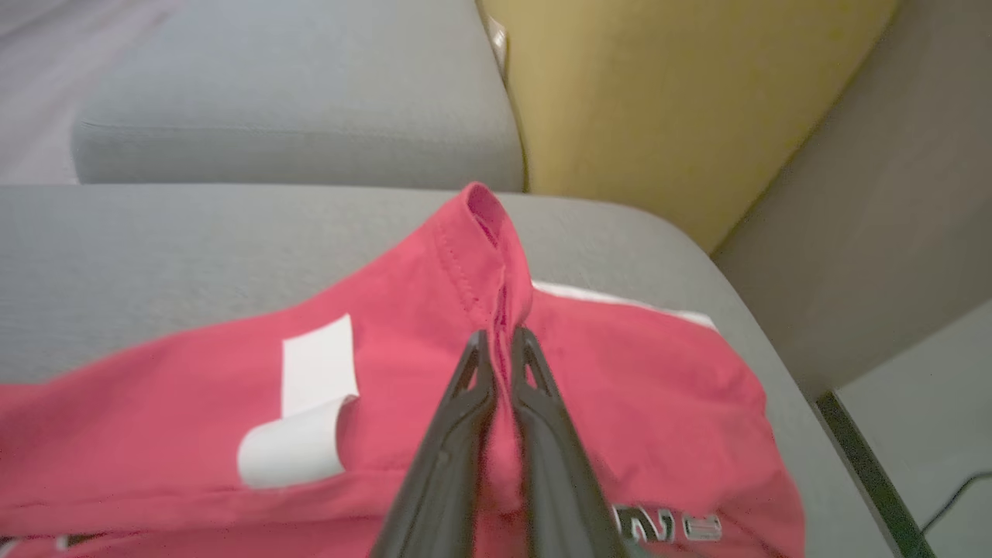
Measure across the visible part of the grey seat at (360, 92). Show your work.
Physical size: about 52.9 cm
Edges: (97, 87), (506, 96)
Size in the image = sqrt((506 - 97)^2 + (96 - 87)^2) = 409 px
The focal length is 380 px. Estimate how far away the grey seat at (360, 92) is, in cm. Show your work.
Depth = focal length * physical size / size in the image = 380 * 52.9 / 409 = 49.1 cm
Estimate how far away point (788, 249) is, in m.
0.499
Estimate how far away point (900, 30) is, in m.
0.353
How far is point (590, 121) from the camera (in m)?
0.427
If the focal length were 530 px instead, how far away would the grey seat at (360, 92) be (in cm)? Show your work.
Depth = focal length * physical size / size in the image = 530 * 52.9 / 409 = 68.6 cm
